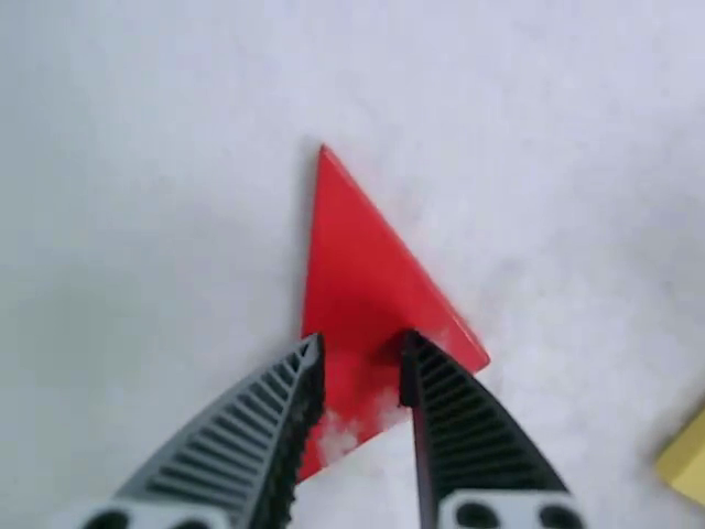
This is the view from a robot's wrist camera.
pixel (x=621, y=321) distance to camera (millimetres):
124
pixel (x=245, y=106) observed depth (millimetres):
108
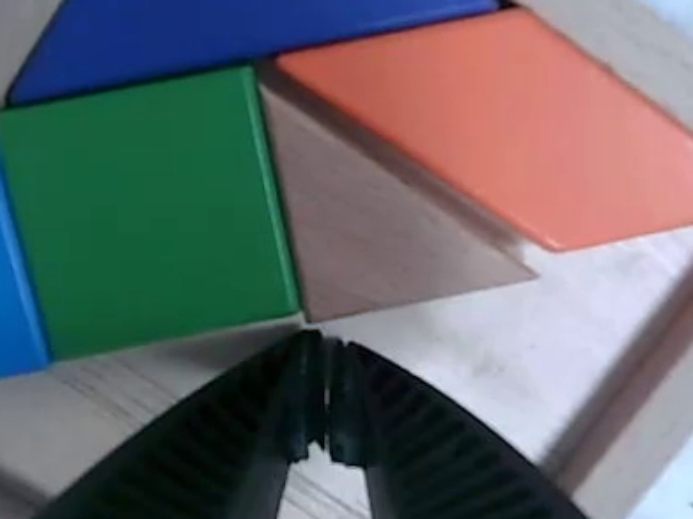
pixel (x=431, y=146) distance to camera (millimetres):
112
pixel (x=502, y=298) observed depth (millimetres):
125
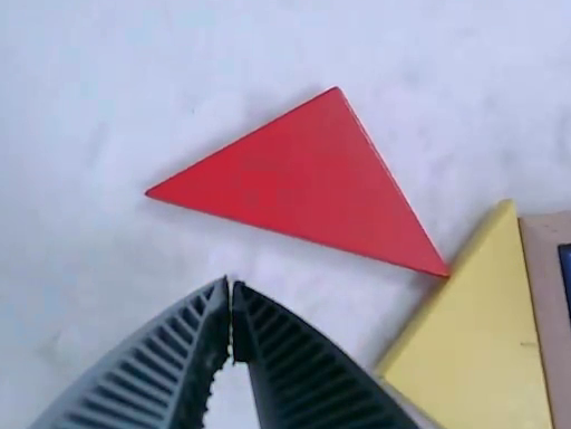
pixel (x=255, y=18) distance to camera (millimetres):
166
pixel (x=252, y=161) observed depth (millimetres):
153
